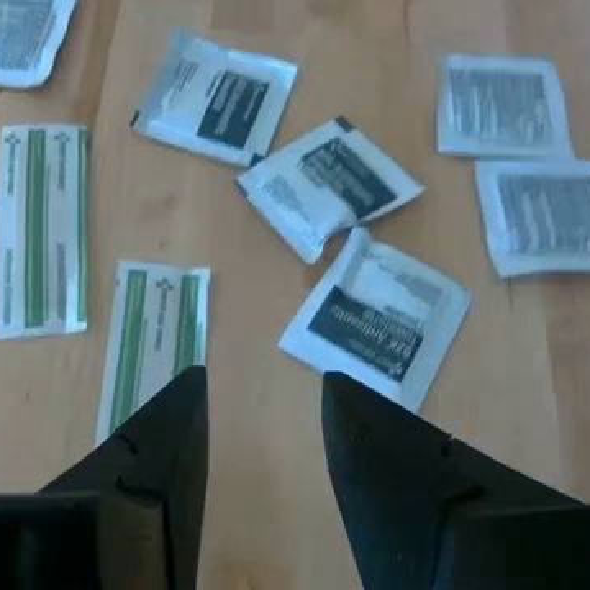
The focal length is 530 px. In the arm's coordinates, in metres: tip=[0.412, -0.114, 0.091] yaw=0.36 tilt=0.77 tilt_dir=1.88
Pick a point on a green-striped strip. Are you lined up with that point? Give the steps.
Green-striped strip: at (38, 190)
Spot straight below the gripper: (243, 448)
Offset right in the picture ≈ -0.079 m
Offset up in the picture ≈ 0.096 m
Picture right, in the arm's axes = (cos(yaw), sin(yaw)) = (cos(0.36), sin(0.36)) = (0.936, 0.352)
Picture up, in the arm's axes = (-sin(yaw), cos(yaw)) = (-0.352, 0.936)
Move = offset right × picture right + offset up × picture up = -0.079 × (0.936, 0.352) + 0.096 × (-0.352, 0.936) = (-0.108, 0.062) m
Goal = tip + move = (0.412, -0.114) + (-0.108, 0.062) = (0.304, -0.052) m
Distance to move = √((-0.108)² + 0.062²) = 0.125 m
Lined up (within 0.02 m)? 0.125 ≥ 0.02, so no
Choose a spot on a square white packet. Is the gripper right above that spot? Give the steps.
Square white packet: at (558, 228)
Spot straight below the gripper: (243, 448)
Offset right in the picture ≈ 0.122 m
Offset up in the picture ≈ 0.080 m
Picture right, in the arm's axes = (cos(yaw), sin(yaw)) = (cos(0.36), sin(0.36)) = (0.936, 0.352)
Picture up, in the arm's axes = (-sin(yaw), cos(yaw)) = (-0.352, 0.936)
Move = offset right × picture right + offset up × picture up = 0.122 × (0.936, 0.352) + 0.080 × (-0.352, 0.936) = (0.086, 0.118) m
Goal = tip + move = (0.412, -0.114) + (0.086, 0.118) = (0.498, 0.004) m
Distance to move = √(0.086² + 0.118²) = 0.146 m
Lined up (within 0.02 m)? 0.146 ≥ 0.02, so no
